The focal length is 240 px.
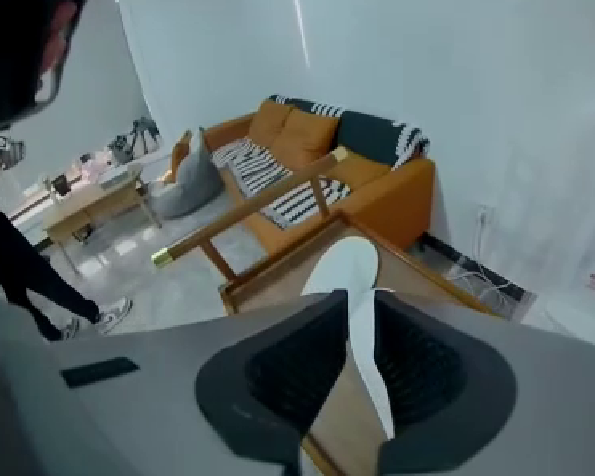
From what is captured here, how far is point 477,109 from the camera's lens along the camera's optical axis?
1.767 feet

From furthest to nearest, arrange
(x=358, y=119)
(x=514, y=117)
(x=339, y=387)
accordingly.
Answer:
(x=358, y=119) > (x=514, y=117) > (x=339, y=387)

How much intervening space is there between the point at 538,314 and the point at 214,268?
1.592m

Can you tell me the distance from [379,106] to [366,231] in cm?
74.9

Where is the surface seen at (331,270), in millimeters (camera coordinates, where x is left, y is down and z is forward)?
(-55, 55, 416)

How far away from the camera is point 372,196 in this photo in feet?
2.499

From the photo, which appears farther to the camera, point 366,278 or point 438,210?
point 438,210

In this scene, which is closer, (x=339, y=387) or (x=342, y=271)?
(x=339, y=387)

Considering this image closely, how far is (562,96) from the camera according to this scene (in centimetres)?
30.0

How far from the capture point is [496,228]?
0.719 metres

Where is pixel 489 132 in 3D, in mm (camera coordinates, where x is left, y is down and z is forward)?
(-588, -303, 543)

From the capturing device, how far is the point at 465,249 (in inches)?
36.50

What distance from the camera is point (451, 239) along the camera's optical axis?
0.977 m

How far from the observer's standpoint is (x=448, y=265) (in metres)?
1.052

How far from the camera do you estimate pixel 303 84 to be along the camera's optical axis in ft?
4.450

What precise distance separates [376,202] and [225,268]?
0.518m

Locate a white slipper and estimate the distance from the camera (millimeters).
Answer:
[337,271], 405 millimeters

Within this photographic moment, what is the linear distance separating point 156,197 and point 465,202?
6.935 ft
